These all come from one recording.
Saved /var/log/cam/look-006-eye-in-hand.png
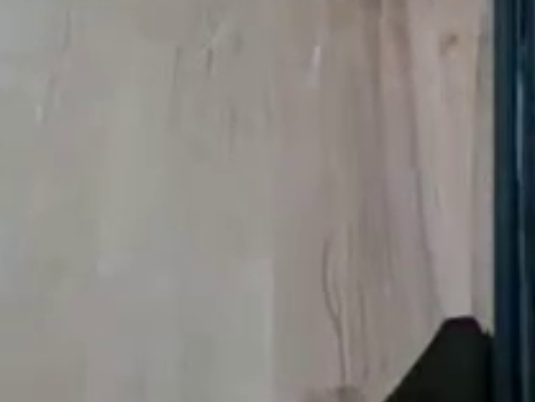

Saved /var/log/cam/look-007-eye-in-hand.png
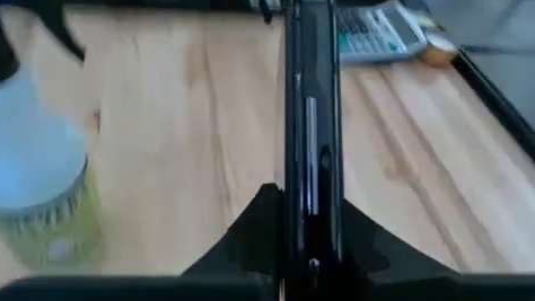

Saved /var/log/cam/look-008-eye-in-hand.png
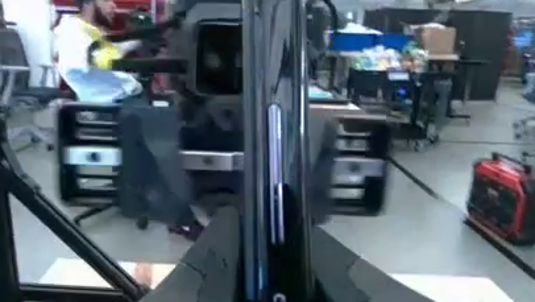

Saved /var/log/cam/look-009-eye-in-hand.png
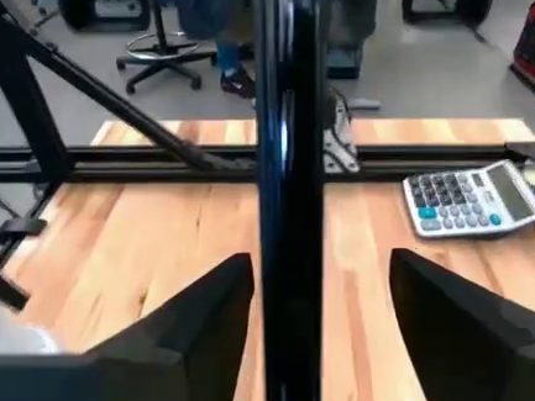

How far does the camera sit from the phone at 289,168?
About 3.2 in.
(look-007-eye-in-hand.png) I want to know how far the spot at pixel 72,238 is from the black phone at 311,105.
About 9.2 in.
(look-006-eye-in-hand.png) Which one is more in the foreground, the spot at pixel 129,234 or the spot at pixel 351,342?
The spot at pixel 351,342.
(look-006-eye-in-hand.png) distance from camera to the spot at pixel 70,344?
About 8.0 in.
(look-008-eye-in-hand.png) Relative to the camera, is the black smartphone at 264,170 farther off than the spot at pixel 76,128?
No.
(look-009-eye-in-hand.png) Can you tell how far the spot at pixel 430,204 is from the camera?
About 20.3 in.
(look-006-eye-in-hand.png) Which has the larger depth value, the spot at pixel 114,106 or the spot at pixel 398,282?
The spot at pixel 114,106.
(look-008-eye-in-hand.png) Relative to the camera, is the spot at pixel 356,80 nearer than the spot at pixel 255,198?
No.
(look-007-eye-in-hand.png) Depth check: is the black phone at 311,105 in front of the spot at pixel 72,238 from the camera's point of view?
Yes.
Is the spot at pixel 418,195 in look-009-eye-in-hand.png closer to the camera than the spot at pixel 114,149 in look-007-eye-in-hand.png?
No.
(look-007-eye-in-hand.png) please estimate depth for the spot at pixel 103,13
About 20.1 in.
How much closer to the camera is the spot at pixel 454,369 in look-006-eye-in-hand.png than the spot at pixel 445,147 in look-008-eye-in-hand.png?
175.1 in.
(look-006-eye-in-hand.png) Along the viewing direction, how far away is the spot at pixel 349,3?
About 8.9 in.
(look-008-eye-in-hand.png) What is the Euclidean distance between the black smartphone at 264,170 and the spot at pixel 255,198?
About 0.2 in.
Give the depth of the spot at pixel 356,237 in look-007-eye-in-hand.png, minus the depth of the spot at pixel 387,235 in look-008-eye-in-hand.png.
-99.3 in.
